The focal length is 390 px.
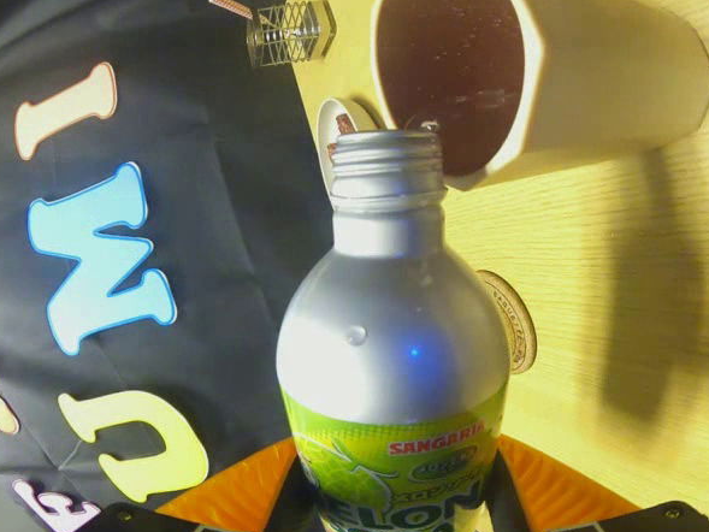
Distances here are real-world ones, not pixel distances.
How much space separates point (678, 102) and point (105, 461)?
3.327 ft

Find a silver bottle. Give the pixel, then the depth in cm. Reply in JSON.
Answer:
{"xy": [389, 317], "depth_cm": 8.5}

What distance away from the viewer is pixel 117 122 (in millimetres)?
663

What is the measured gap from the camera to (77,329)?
25.18 inches

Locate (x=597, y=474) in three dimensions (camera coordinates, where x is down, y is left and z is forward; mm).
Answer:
(201, -199, 239)

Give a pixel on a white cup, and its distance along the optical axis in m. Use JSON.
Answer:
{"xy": [594, 76], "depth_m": 0.084}

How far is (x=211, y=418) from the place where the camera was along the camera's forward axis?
678mm

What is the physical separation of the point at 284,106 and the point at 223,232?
1.029 ft

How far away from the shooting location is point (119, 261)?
66.6 cm

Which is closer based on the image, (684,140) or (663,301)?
(684,140)

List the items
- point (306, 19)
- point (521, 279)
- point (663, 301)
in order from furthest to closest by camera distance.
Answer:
1. point (306, 19)
2. point (521, 279)
3. point (663, 301)

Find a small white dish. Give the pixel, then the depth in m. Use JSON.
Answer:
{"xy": [337, 124], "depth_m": 0.463}

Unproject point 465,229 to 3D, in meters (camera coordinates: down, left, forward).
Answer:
(-0.037, -0.096, 0.332)

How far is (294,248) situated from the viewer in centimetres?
72.9

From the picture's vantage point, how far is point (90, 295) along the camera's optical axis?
2.134 ft

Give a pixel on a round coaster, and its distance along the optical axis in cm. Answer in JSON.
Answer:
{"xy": [515, 319], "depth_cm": 30.5}

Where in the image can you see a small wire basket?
[290,33]

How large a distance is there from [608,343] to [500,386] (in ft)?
0.58

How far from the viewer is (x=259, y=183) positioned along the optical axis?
722mm

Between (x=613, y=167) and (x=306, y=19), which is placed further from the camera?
(x=306, y=19)

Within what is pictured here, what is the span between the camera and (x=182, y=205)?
694mm

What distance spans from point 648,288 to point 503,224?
4.97 inches
